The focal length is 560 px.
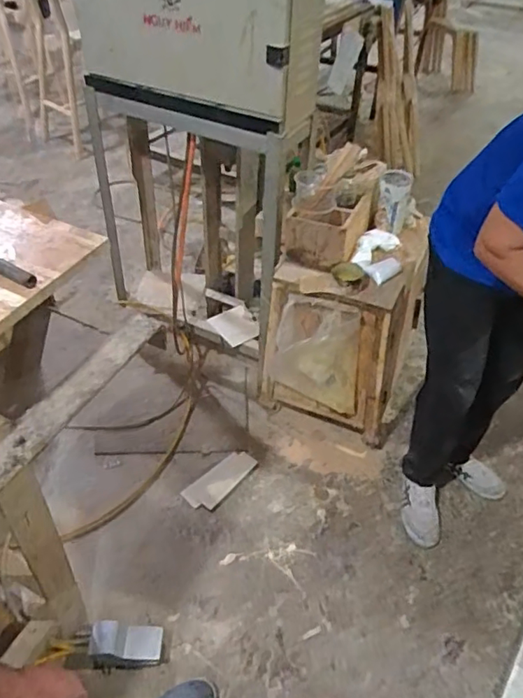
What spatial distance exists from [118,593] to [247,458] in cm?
53.6

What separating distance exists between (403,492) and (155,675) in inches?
32.00

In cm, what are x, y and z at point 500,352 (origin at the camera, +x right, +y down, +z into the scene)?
(57.3, 0.9, 133.1)

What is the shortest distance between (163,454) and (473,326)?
3.294ft

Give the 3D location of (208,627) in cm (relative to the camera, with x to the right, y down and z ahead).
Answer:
(-12.9, 68.1, 136.3)

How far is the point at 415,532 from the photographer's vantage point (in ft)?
5.105

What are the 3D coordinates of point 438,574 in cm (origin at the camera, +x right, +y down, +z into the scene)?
(47.2, 60.3, 148.9)

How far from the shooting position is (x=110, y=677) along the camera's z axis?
4.257ft

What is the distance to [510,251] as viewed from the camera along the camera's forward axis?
93.6cm

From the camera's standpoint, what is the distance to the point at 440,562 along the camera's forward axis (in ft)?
4.971

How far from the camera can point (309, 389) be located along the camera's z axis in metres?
1.632

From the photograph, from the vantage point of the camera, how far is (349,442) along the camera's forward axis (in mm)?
1777

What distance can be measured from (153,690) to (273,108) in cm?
138.1

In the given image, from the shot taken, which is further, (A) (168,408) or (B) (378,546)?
(A) (168,408)

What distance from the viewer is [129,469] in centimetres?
170.4

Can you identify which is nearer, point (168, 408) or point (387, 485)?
point (387, 485)

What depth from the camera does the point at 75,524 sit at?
5.043 ft

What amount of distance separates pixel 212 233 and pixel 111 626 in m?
1.365

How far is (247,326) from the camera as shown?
1.957 m

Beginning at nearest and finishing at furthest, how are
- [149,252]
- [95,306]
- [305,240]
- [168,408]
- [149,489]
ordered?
[95,306]
[305,240]
[149,489]
[168,408]
[149,252]

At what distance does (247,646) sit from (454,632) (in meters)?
0.508

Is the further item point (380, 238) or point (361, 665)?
point (380, 238)

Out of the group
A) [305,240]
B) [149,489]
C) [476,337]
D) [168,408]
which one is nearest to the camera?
[476,337]
